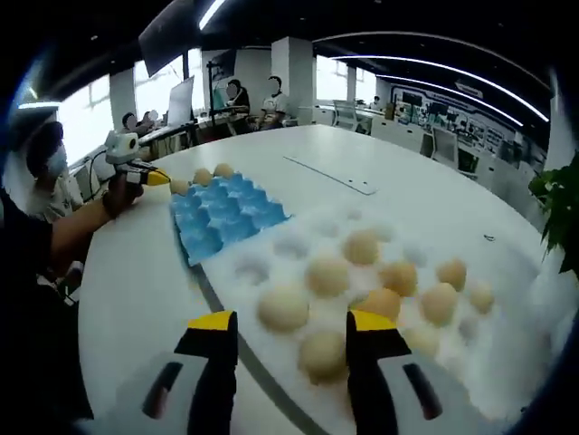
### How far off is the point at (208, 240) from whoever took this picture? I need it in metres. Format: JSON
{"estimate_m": 0.22}

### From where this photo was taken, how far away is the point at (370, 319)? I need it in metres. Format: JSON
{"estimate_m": 0.09}

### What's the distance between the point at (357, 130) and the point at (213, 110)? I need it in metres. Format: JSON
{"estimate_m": 2.09}

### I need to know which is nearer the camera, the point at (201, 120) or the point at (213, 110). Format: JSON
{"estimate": "point at (213, 110)"}

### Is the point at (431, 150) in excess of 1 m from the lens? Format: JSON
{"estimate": true}

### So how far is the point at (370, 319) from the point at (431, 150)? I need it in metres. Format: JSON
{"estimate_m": 2.78}

